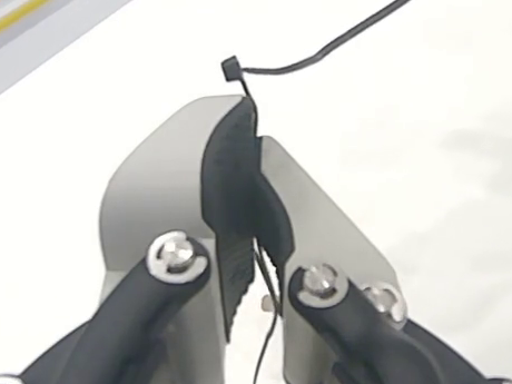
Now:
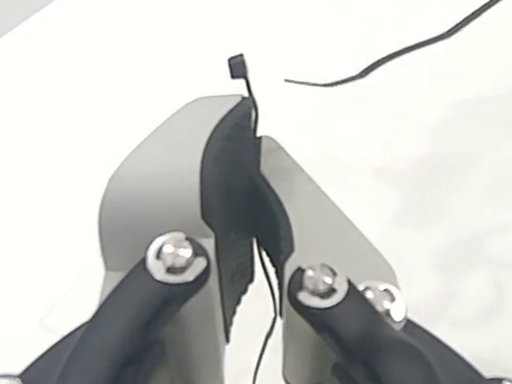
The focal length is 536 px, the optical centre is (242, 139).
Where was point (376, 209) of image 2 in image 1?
[505, 170]
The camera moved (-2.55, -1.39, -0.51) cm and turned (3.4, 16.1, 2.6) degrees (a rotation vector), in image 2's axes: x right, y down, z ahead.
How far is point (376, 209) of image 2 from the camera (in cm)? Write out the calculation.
Same point in image 1: (505, 170)
Lens distortion: small
With the camera's turn undone = (505, 170) rotated by (-3.4, -16.1, -2.6) degrees = (339, 190)
Disparity in x = 339 - 376 = -37 px
Pixels from centre = 339 - 242 = 97 px
Depth = (focal length * move right - pixels from centre * move ahead) / disparity = (536 * (-2.55) - 97 * (-0.51)) / (-37) = (-1366.8 - (-49.47)) / (-37) = -1317.33 / (-37) = 35.6 cm
